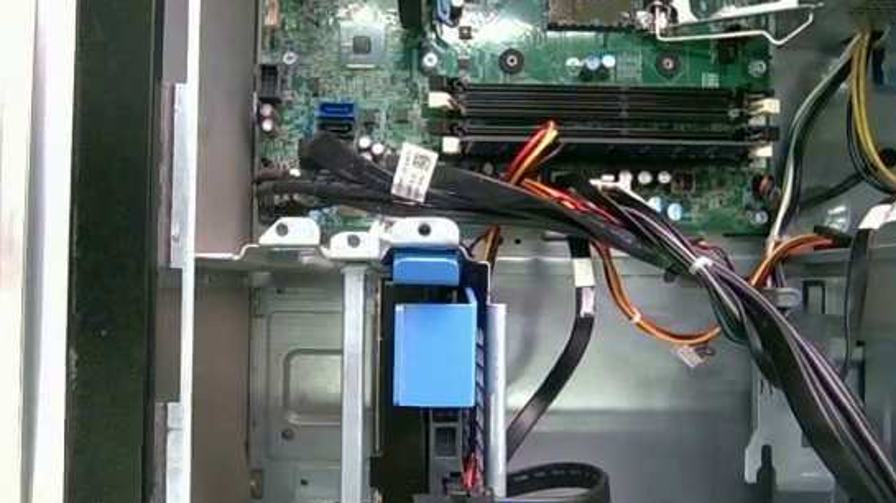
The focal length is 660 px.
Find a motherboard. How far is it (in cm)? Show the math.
Location: (449, 10)
Endpoints: (260, 50), (770, 50)
Size in the image = 770 - 260 = 510 px
Real size: about 24.2 cm
Depth = focal length * real size / size in the image = 660 * 24.2 / 510 = 31.3 cm
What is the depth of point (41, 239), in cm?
32.1
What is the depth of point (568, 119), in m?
0.304
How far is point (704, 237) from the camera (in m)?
0.308
